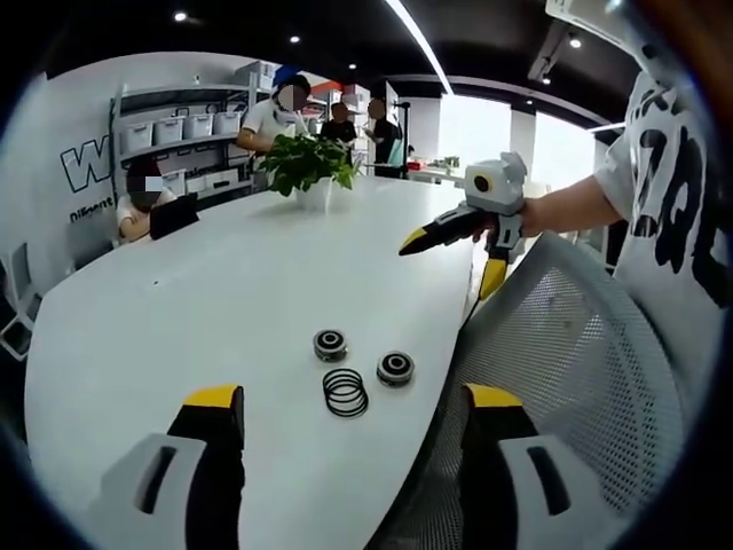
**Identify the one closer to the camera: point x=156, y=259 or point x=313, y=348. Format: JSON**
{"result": "point x=313, y=348"}

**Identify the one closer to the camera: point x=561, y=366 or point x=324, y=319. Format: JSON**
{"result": "point x=561, y=366"}

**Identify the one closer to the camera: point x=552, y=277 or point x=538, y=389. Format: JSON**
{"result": "point x=538, y=389"}

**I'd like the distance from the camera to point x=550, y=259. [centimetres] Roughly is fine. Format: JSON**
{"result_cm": 22}

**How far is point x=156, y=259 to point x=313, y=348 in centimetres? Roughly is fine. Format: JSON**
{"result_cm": 61}

